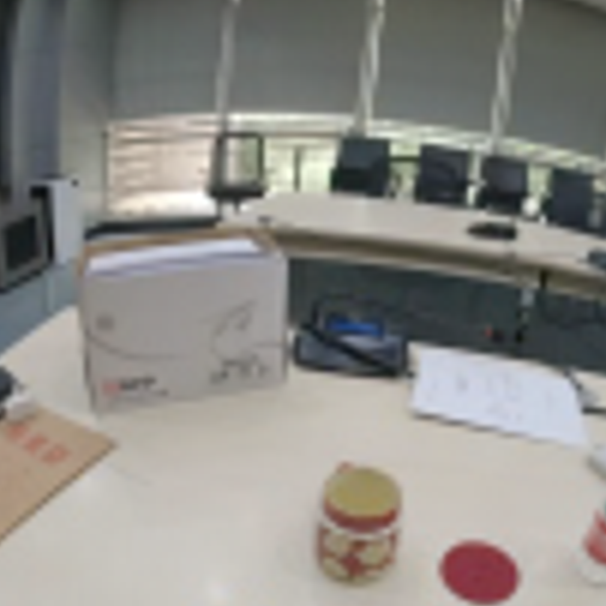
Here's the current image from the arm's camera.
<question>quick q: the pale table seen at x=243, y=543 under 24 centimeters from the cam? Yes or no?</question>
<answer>No.</answer>
